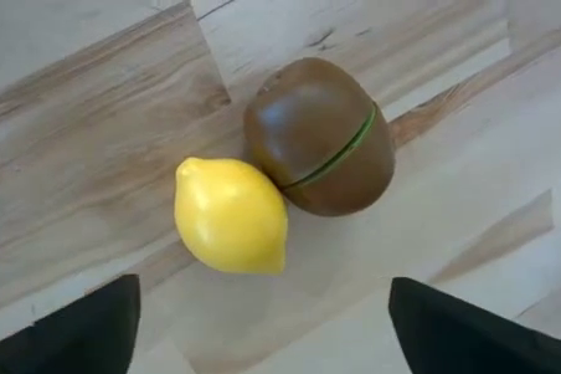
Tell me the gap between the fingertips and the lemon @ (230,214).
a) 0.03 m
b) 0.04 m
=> b) 0.04 m
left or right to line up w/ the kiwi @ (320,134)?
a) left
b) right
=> b) right
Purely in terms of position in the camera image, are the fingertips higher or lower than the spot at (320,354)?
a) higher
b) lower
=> a) higher
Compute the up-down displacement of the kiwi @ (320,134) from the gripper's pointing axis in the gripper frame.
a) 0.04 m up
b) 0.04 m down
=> a) 0.04 m up
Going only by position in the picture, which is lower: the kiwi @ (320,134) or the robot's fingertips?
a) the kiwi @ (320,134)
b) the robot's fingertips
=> b) the robot's fingertips
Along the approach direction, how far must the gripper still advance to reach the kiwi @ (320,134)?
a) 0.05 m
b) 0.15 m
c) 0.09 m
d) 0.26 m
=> a) 0.05 m
